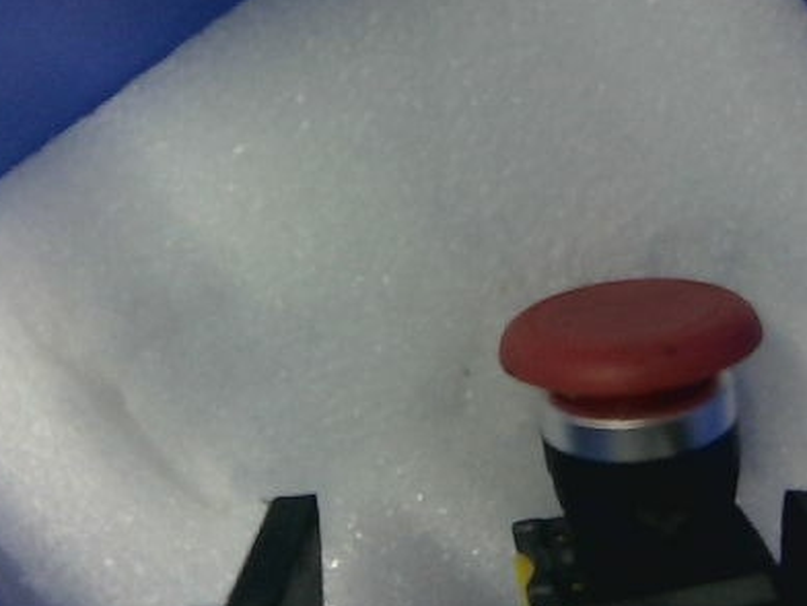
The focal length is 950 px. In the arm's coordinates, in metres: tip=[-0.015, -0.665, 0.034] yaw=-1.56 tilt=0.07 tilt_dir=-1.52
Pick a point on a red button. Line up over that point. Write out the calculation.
Red button: pixel (620, 341)
Where the gripper would land: (542, 533)
Offset right in the picture ≈ 0.007 m
Offset up in the picture ≈ 0.040 m
Picture right, in the arm's axes = (cos(yaw), sin(yaw)) = (cos(-1.56), sin(-1.56)) = (0.011, -1.000)
Picture up, in the arm's axes = (-sin(yaw), cos(yaw)) = (1.000, 0.011)
Move = offset right × picture right + offset up × picture up = 0.007 × (0.011, -1.000) + 0.040 × (1.000, 0.011) = (0.040, -0.007) m
Target = tip + move = (-0.015, -0.665) + (0.040, -0.007) = (0.025, -0.672) m
Distance to move = √(0.040² + (-0.007)²) = 0.041 m
Lined up already (within 0.02 m)? 0.041 ≥ 0.02, so no
